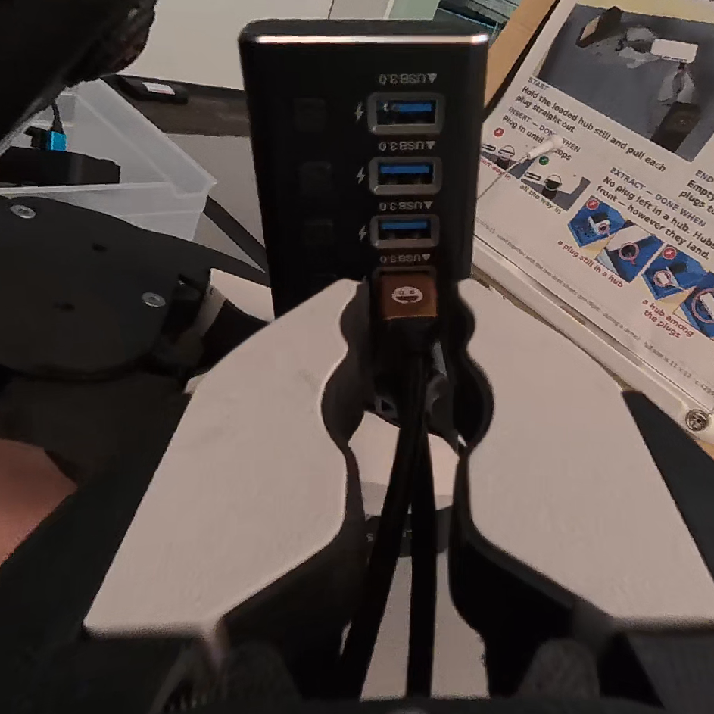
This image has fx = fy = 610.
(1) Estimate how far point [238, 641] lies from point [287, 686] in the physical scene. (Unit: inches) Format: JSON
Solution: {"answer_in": 0.3}
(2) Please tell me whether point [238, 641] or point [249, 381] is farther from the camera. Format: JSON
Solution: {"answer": "point [249, 381]"}
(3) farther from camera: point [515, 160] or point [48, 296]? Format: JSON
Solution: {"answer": "point [515, 160]"}
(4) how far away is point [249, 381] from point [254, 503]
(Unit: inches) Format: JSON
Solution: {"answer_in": 1.0}
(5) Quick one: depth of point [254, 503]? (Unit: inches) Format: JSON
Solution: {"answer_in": 3.2}
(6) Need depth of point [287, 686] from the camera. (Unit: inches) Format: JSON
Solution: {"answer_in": 2.4}
